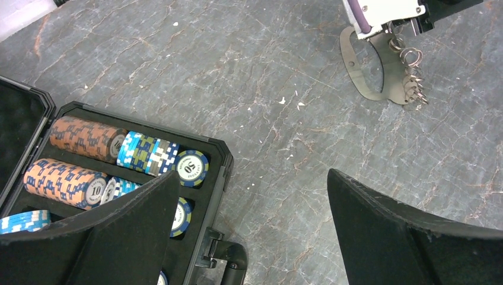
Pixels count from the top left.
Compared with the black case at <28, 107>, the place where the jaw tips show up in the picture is lower.
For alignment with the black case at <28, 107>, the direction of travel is left.
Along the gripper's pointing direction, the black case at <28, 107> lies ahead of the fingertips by 142 mm.
